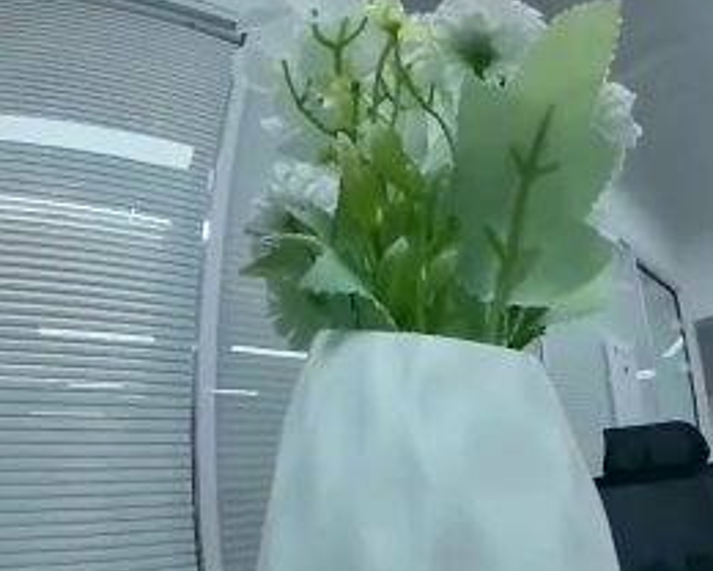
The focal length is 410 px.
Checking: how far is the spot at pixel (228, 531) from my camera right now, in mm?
693 mm.
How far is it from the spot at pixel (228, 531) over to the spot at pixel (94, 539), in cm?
About 24.5 cm apart.
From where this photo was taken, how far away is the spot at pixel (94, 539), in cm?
The camera is 58.3 cm from the spot at pixel (94, 539).
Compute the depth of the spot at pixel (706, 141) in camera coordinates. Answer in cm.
Approximately 266.2 cm.
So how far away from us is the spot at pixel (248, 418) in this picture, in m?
Looks like 0.808 m.
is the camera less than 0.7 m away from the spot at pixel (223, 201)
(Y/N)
N
